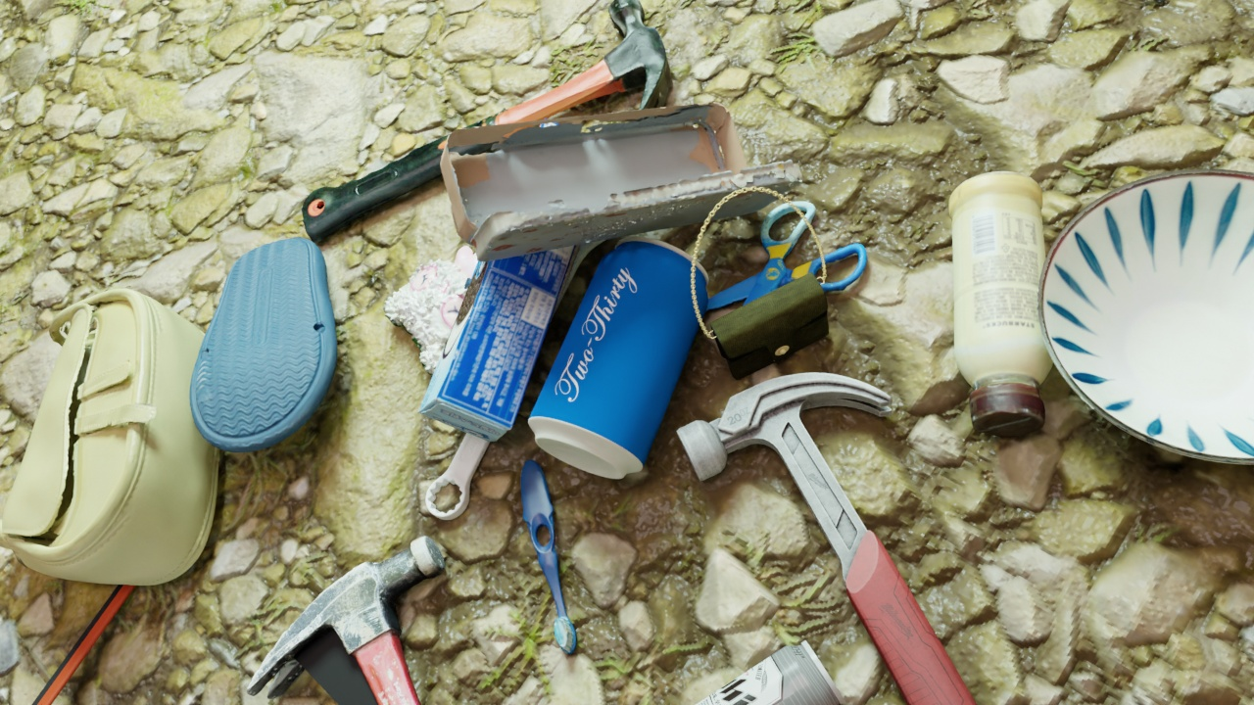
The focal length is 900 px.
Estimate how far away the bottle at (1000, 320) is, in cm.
55.2
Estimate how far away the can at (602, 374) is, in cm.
59.0
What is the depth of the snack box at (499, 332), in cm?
63.0
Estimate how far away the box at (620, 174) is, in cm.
59.3
